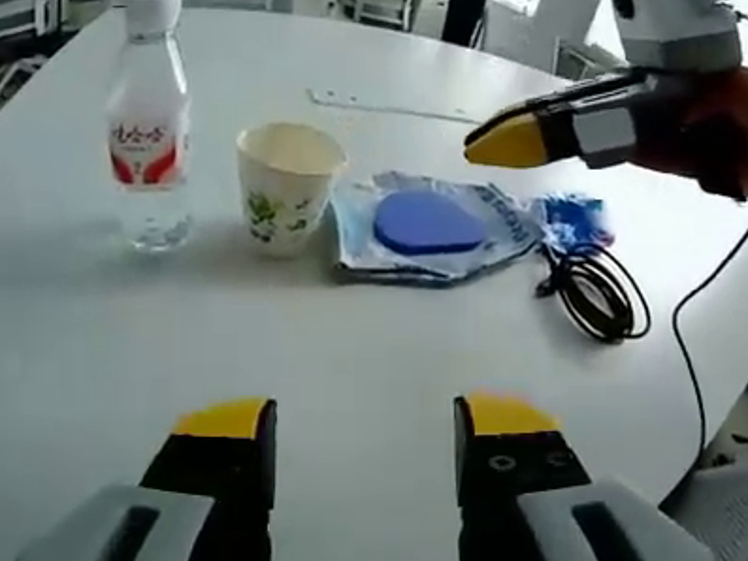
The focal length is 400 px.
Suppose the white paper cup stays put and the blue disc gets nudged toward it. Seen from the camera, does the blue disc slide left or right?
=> Left.
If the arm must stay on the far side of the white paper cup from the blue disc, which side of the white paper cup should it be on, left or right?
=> Left.
